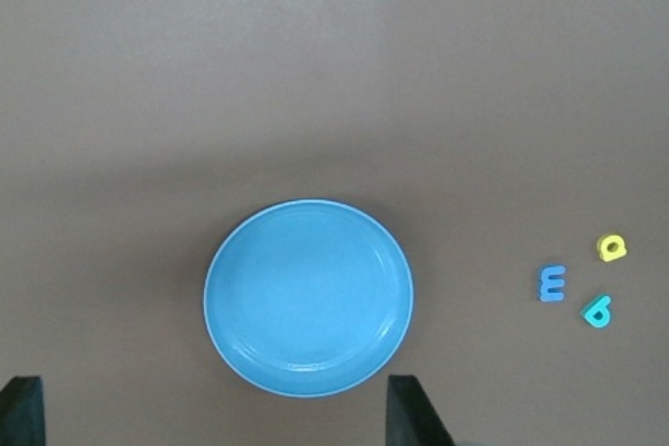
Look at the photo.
The blue plate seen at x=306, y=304, left of the hand or right of it? right
Robot self-check: advance 92 cm in gripper direction; still short of the blue plate? True or false? false
